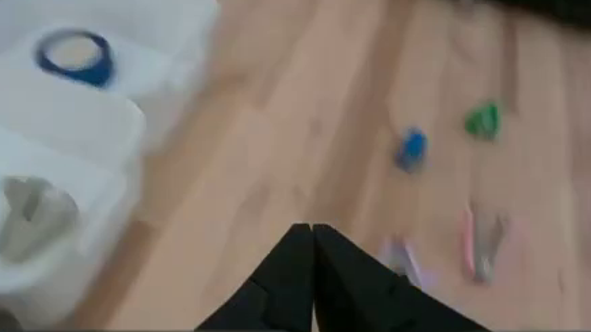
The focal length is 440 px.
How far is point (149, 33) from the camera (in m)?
0.417
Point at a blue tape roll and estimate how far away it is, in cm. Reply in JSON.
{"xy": [96, 75], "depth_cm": 37.7}
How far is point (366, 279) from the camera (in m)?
0.075
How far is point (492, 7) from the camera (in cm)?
57.3
